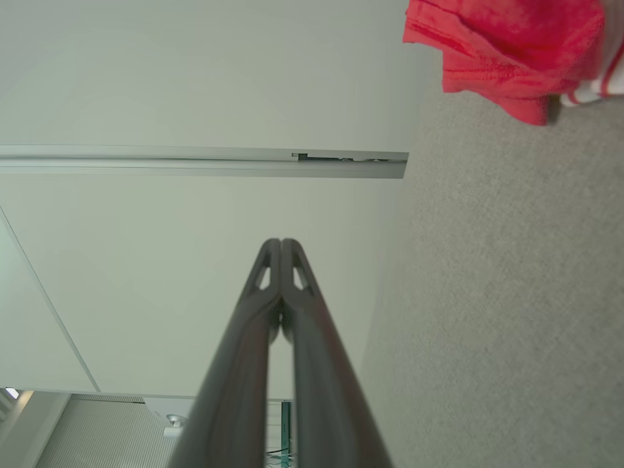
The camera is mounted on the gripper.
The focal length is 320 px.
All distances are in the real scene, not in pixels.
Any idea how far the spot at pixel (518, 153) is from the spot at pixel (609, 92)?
About 7.3 centimeters, straight-line.
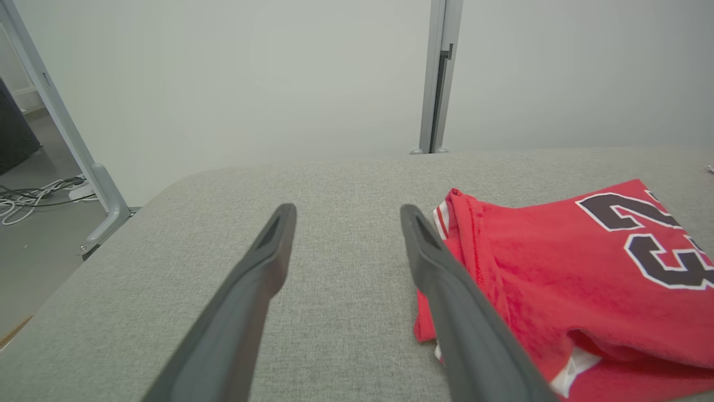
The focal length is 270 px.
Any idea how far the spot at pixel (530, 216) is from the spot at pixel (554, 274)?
About 6.5 centimeters, straight-line.
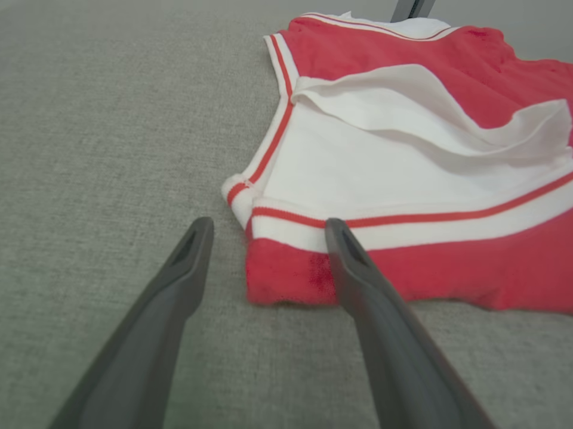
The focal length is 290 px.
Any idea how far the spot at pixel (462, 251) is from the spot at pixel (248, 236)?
About 8.6 centimeters, straight-line.
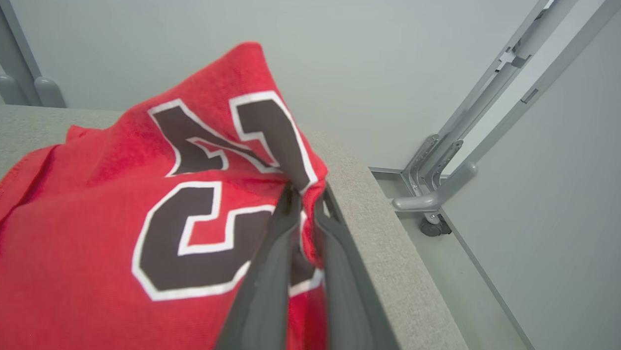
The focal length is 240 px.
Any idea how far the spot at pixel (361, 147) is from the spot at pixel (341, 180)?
About 46.7 centimeters, straight-line.
